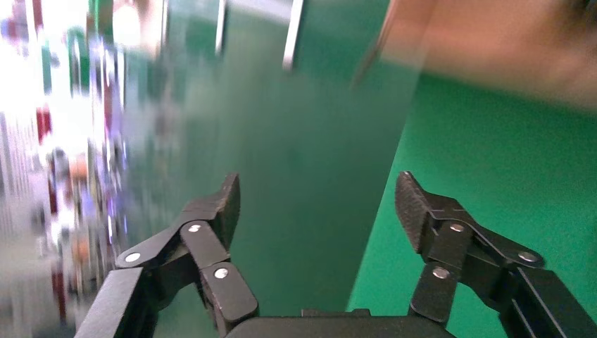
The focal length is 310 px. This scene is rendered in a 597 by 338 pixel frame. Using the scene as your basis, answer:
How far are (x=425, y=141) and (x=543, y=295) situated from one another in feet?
0.726

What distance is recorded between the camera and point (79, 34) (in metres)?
2.519

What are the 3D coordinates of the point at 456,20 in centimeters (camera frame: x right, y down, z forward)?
(13.3, -12.9, 25.7)

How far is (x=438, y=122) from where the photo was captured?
0.280 meters

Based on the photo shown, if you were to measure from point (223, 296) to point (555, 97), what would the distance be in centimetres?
25.6

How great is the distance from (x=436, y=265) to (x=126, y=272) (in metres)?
0.096

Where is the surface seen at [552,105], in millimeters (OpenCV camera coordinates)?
(181, -48, 216)

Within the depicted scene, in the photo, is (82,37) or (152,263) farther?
(82,37)

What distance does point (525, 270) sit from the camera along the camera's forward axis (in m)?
0.095

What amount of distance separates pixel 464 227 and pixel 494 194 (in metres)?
0.168

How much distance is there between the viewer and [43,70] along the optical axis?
7.994 ft

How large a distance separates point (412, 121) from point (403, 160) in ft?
0.133

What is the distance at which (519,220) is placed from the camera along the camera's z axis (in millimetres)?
239

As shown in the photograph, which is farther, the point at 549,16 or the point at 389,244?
the point at 389,244

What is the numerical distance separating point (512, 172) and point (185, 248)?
0.247 meters

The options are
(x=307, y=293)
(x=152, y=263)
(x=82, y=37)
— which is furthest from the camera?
(x=82, y=37)

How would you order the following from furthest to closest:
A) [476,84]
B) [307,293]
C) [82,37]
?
[82,37] → [307,293] → [476,84]

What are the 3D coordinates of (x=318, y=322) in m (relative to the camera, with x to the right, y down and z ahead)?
(0.005, 0.036, 0.073)

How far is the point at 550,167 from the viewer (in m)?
0.220

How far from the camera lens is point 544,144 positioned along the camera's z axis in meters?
0.222

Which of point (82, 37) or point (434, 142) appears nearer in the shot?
point (434, 142)

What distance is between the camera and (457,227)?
11.5 cm

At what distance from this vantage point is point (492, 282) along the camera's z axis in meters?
0.105
